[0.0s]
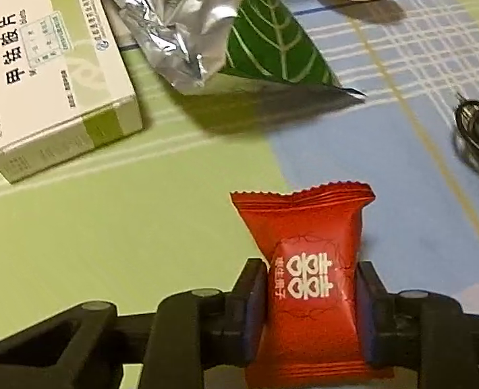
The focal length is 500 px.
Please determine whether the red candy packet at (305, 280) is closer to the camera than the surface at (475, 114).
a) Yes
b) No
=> a
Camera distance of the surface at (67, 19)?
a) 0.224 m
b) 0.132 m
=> a
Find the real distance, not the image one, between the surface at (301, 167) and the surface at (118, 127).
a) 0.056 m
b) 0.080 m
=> b
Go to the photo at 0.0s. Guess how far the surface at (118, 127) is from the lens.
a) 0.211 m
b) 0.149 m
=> a
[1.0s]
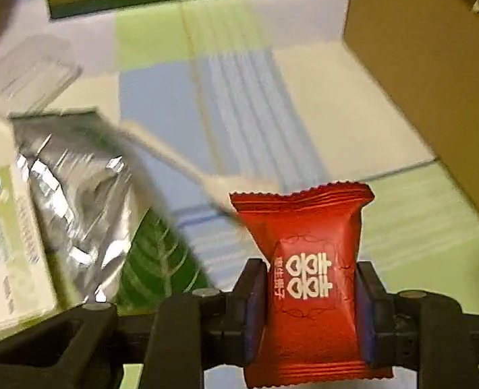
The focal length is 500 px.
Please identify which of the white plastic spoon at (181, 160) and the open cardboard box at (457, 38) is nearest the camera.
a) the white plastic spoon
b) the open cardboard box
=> b
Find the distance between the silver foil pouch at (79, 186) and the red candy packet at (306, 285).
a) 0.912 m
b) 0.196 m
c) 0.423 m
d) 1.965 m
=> b
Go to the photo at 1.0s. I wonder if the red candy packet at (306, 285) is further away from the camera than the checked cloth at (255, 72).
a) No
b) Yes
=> a
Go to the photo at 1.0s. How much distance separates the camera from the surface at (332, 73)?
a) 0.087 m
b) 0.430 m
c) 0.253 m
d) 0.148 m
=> b
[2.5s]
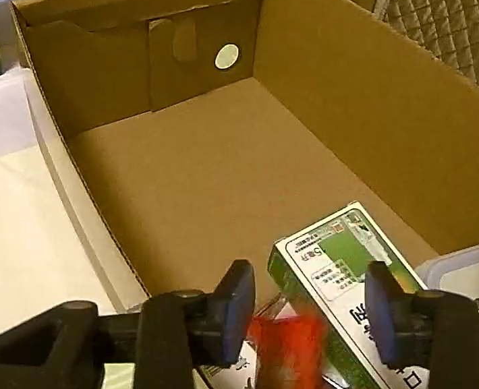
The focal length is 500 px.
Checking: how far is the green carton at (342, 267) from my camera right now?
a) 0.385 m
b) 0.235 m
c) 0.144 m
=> b
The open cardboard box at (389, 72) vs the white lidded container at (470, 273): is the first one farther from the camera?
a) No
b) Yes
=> b
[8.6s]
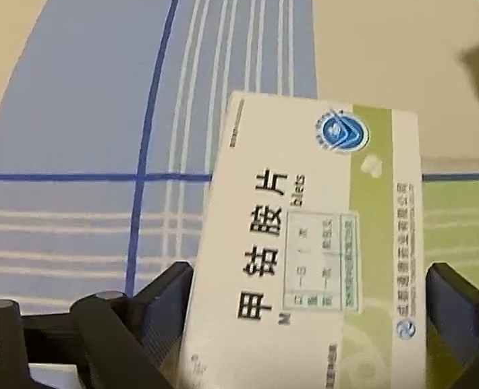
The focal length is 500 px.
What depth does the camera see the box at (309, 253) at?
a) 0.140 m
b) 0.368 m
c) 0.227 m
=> a
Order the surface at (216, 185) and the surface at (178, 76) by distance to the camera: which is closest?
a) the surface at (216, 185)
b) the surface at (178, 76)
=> a
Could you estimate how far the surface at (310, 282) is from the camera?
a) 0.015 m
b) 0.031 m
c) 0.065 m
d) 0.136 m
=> d
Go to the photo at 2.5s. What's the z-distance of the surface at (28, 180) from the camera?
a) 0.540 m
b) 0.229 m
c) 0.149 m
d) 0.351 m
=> d
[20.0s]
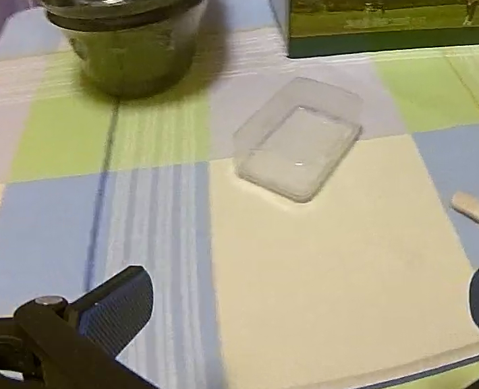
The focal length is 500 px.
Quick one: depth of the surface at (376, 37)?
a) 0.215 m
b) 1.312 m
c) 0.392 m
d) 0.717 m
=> c
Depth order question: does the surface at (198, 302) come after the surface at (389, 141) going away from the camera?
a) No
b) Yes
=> a
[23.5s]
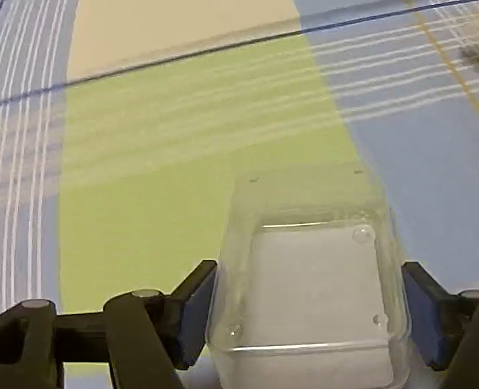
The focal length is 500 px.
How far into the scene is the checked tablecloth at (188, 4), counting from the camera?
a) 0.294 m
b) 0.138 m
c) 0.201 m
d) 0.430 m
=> a
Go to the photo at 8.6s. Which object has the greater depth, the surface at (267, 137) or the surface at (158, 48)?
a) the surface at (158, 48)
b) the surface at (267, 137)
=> a
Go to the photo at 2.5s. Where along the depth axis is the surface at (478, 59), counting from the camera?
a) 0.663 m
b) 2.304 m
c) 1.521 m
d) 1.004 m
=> a
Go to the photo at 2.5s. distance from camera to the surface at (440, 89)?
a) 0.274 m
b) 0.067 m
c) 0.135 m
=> a
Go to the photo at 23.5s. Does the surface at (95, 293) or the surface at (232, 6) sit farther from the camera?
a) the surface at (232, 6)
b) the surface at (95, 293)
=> a
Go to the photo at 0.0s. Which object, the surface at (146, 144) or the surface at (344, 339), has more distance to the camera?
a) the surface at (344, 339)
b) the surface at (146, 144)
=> b
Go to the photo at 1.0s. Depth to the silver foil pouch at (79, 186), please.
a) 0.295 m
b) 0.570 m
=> a
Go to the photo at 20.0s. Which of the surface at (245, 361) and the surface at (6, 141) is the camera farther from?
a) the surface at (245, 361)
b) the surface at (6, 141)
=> b
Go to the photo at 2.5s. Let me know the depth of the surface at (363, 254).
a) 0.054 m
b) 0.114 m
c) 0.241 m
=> c
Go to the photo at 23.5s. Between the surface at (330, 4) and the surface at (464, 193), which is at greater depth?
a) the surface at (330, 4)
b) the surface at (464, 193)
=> a
